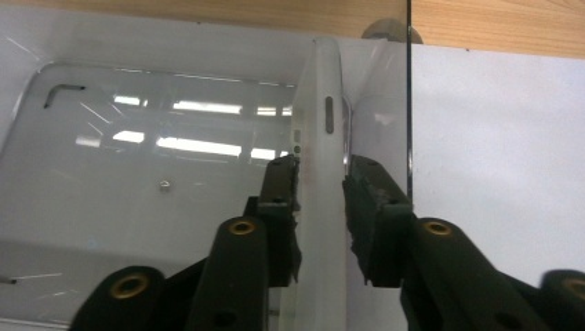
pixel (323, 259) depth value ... 88 millimetres.
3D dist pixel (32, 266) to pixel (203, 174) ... 111 millimetres.
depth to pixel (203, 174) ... 190 millimetres.
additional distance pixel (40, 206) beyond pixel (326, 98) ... 66 millimetres.
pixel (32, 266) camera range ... 173 millimetres.
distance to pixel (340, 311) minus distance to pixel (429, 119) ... -119 millimetres.
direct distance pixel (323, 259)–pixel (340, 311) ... 14 millimetres.
